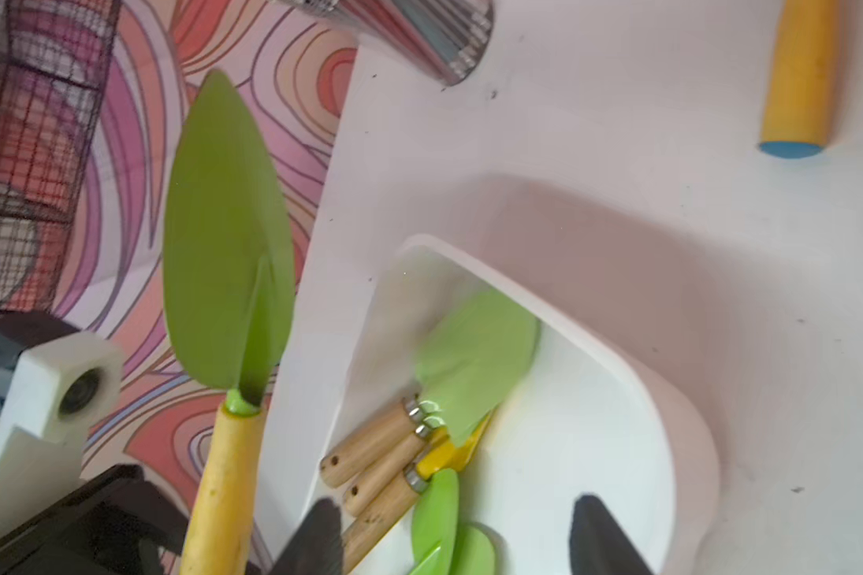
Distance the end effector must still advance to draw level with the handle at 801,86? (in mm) About 170 mm.
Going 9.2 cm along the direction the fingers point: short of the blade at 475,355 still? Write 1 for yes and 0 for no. 1
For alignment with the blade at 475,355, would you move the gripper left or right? Right.
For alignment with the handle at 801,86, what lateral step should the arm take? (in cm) 15.0 cm right.
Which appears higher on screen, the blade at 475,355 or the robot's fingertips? The blade at 475,355.
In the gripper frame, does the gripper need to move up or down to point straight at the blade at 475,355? Down.
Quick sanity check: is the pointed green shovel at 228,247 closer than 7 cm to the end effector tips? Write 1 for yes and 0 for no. 0
